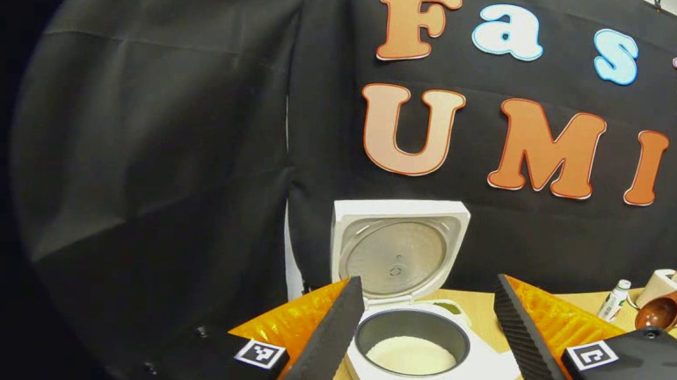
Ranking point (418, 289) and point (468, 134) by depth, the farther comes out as point (468, 134).
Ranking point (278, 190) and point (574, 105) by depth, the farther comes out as point (278, 190).
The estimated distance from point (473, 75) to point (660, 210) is 0.921 m.
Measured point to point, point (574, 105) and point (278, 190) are 1.035 m apart.
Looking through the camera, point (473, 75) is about 0.708 m away.
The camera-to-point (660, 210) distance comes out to 0.497 m.
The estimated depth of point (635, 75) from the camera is 0.450 m.
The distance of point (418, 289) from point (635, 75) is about 1.036 m.
